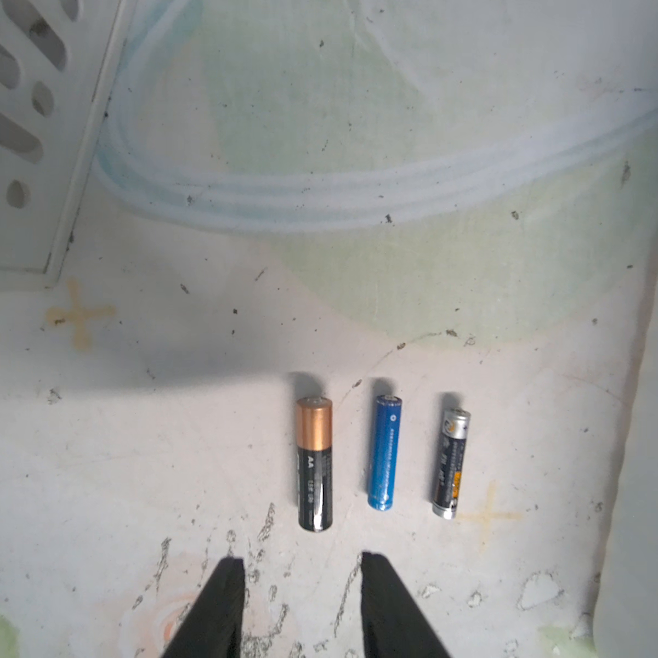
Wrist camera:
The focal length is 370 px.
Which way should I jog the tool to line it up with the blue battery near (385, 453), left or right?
Right, I think.
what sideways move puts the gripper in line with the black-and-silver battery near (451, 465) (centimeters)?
Maybe 6.0 centimeters right.
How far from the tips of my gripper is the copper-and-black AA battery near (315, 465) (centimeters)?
Approximately 4.6 centimeters.
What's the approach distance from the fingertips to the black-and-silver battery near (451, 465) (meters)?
Looks like 0.050 meters.
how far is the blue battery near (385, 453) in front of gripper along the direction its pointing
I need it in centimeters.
Estimated 5.0 centimeters.
